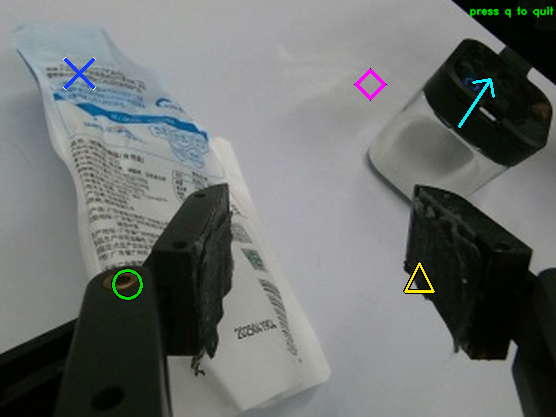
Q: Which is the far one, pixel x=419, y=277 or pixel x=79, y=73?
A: pixel x=79, y=73
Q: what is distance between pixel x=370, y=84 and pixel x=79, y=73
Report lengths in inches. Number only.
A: 9.5
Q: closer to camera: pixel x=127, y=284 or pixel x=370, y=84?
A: pixel x=127, y=284
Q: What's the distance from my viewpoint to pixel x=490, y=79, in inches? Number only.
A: 9.0
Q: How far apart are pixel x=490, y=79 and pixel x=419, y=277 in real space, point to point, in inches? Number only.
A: 7.3
